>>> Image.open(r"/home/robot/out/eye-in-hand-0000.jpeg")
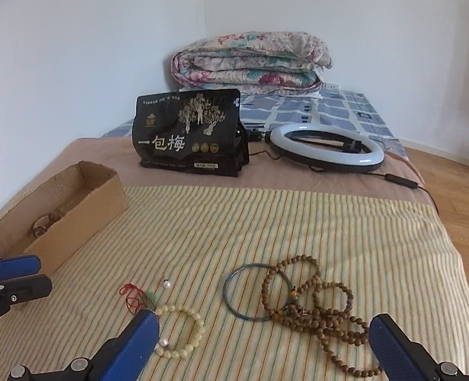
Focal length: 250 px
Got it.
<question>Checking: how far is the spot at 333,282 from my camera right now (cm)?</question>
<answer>23.6 centimetres</answer>
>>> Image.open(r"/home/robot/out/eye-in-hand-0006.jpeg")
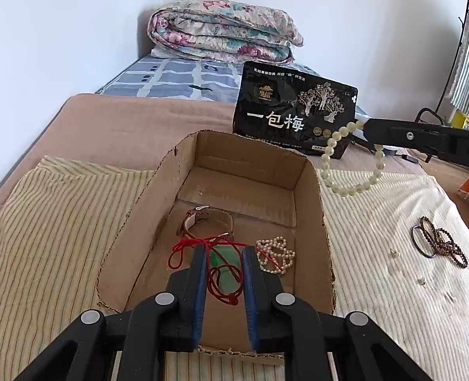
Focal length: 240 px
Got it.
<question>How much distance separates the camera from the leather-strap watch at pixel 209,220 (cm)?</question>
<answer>28.1 centimetres</answer>
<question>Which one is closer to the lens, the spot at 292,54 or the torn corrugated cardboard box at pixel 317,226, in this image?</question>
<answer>the torn corrugated cardboard box at pixel 317,226</answer>
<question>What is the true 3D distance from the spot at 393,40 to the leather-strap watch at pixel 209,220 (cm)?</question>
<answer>209.4 centimetres</answer>
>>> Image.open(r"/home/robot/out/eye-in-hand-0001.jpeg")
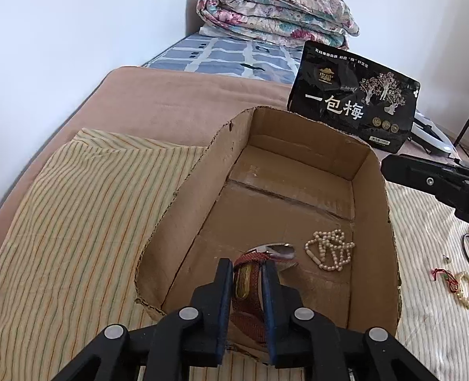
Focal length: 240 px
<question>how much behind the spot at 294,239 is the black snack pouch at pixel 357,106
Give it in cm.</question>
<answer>14.1 centimetres</answer>
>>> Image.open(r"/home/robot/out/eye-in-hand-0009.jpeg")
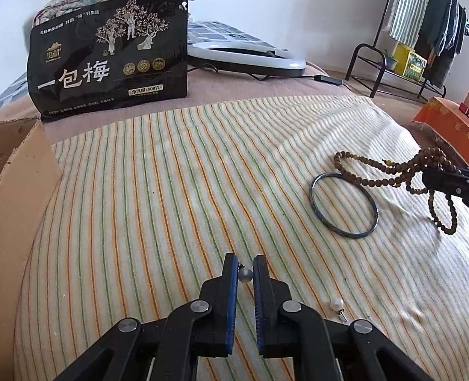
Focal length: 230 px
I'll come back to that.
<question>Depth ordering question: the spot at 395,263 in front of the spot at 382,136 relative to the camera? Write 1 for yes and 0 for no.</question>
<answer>1</answer>
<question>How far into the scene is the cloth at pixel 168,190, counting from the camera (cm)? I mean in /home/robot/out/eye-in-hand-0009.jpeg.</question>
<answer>17.3 centimetres</answer>
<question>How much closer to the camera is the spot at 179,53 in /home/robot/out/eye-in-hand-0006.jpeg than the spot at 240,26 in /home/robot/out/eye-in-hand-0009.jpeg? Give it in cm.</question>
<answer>34.4 centimetres</answer>
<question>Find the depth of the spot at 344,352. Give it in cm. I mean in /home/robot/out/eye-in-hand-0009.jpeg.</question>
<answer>5.7 centimetres</answer>
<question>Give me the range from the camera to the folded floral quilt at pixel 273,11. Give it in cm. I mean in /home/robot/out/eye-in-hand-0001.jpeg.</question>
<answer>85.8 centimetres</answer>
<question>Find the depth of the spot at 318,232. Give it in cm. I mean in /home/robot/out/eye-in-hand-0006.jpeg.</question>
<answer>23.4 centimetres</answer>
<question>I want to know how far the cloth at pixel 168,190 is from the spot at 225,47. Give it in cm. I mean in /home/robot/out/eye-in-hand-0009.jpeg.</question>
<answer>48.0 centimetres</answer>
